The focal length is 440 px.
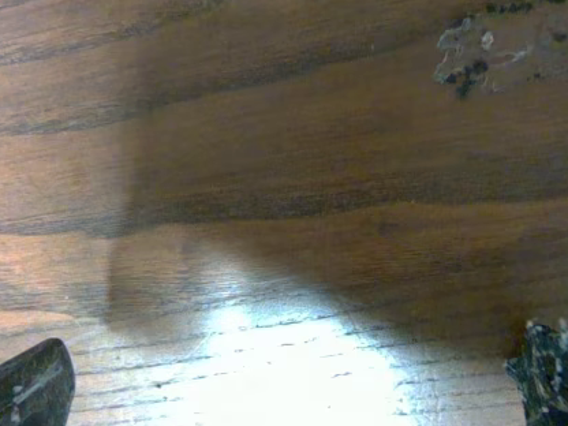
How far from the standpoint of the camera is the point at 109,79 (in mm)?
101

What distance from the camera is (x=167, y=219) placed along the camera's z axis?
0.104m

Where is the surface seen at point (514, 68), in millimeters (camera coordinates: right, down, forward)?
(45, -28, 87)

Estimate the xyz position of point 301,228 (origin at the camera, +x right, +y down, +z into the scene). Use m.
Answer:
(0.004, 0.004, 0.100)

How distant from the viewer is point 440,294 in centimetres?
9.8

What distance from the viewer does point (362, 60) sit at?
91mm

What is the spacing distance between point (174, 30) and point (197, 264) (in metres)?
0.053

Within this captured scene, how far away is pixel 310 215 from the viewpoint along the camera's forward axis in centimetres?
9.9

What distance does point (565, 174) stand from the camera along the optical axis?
89mm

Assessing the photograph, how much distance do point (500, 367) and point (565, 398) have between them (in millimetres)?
21

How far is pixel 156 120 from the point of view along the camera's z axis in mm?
100

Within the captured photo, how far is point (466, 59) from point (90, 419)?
0.128 meters

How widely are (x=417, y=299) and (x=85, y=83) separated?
0.090 meters

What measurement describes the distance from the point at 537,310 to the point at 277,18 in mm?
83

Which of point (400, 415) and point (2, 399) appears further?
point (400, 415)

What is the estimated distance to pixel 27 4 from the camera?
10.0 cm

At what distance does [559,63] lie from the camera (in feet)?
0.281

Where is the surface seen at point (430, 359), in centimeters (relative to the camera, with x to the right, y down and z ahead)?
(3.4, 3.4, 10.1)

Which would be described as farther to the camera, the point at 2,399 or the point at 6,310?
the point at 6,310

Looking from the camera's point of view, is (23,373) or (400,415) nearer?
(23,373)
